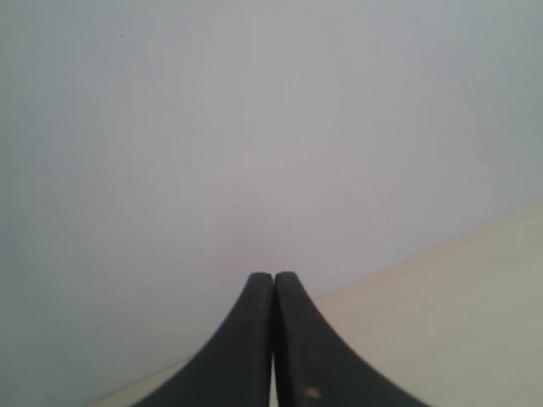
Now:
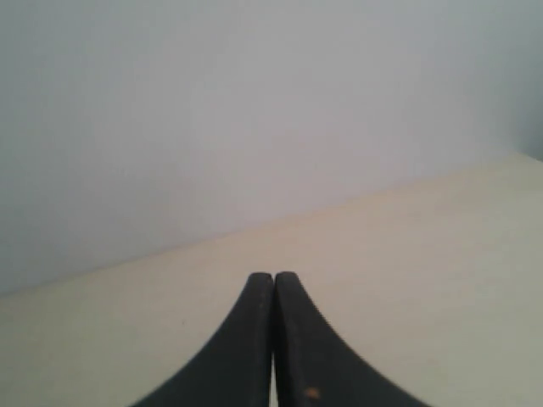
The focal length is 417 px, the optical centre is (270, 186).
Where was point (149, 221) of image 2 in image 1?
[232, 297]
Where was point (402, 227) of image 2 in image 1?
[491, 267]
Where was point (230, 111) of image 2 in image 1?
[290, 180]
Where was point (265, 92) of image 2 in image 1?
[321, 156]
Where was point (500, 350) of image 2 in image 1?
out of view
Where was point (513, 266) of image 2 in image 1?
out of view
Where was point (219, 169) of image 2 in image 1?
[289, 235]
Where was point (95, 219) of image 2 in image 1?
[182, 302]
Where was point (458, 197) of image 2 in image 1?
out of view
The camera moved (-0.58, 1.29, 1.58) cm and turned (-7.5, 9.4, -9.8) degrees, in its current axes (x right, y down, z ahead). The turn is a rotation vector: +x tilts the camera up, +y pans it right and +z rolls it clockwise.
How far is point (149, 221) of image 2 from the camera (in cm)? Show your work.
Match in image 1: (232, 297)
Lens distortion: small
Without the rotation = (232, 297) rotated by (7.5, -9.4, 9.8) degrees = (149, 229)
Shift in y = 229 - 221 = 8 px, too small to triangulate
Depth by eye ≈ 65.2 cm
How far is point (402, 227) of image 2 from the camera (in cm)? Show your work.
Match in image 1: (491, 267)
Lens distortion: small
Without the rotation = (491, 267) rotated by (7.5, -9.4, 9.8) degrees = (396, 236)
Shift in y = 236 - 227 = 9 px, too small to triangulate
Depth by eye ≈ 57.3 cm
